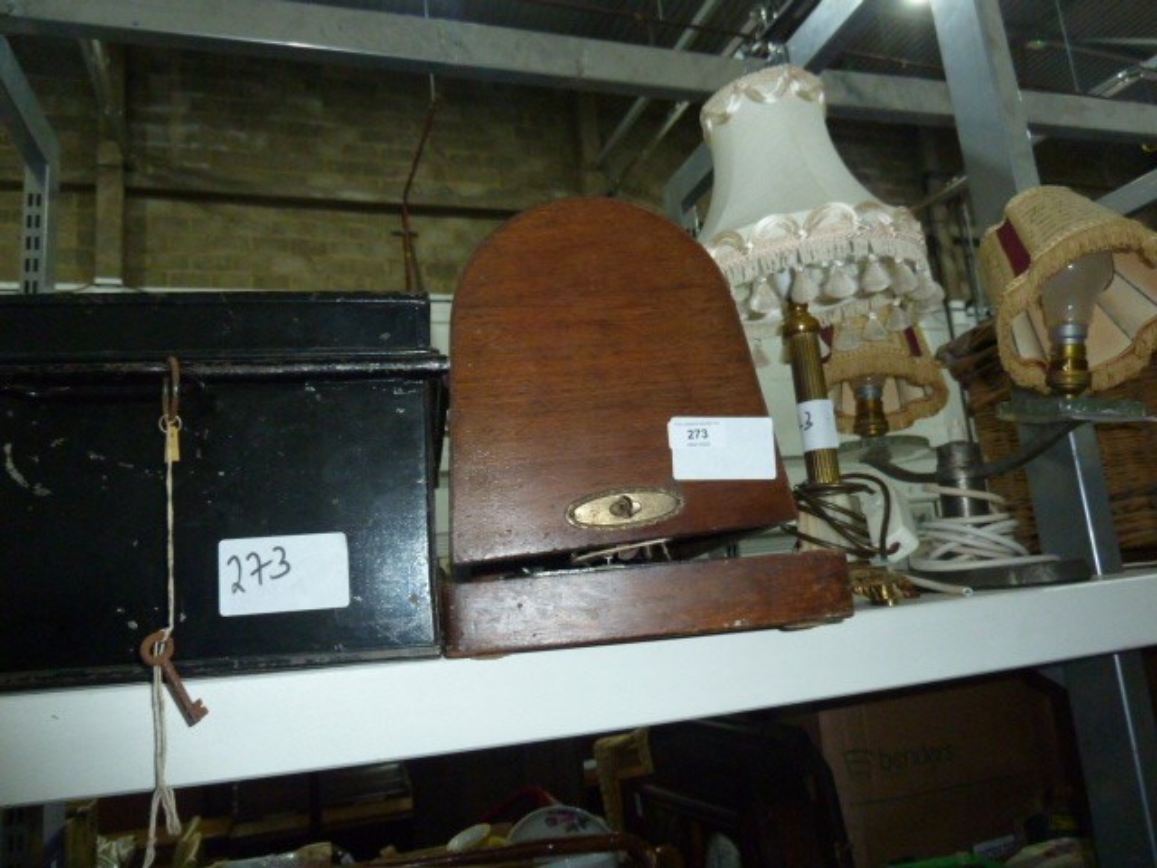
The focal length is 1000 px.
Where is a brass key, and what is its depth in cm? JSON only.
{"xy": [163, 659], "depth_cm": 55.3}
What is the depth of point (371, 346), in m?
0.621
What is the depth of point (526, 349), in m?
0.640
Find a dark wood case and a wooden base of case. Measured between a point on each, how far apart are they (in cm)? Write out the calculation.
Dark wood case: pixel (599, 438), depth ≈ 62.9 cm
Wooden base of case: pixel (644, 603), depth ≈ 59.4 cm
Offset in the image plane ≈ 10.1 cm
Depth offset = 62.9 - 59.4 = 3.5 cm
Distance = sqrt(offset in the image plane^2 + depth offset^2) = sqrt(10.1^2 + 3.5^2) = 10.7 cm
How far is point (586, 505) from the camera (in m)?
0.614
